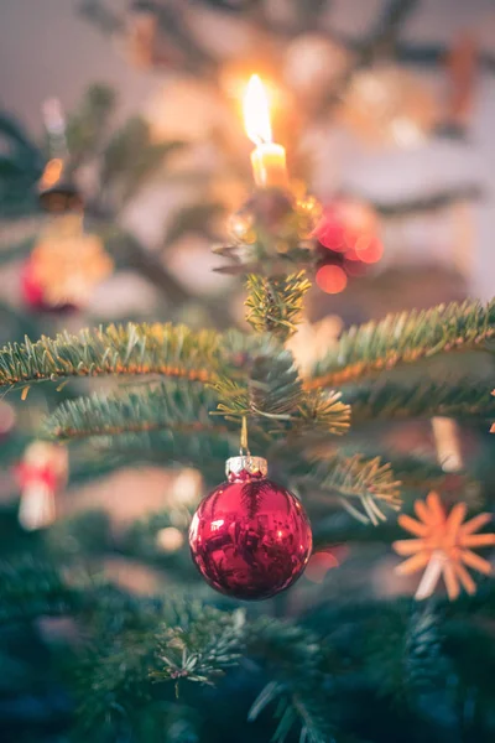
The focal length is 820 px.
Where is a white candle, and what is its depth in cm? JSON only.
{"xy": [262, 139], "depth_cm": 47.0}
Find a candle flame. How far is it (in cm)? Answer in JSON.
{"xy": [256, 112], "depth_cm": 46.9}
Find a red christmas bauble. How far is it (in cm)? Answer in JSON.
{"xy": [250, 534], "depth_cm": 43.3}
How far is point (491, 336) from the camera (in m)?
0.452
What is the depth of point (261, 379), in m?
0.444
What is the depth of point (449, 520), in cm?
56.4
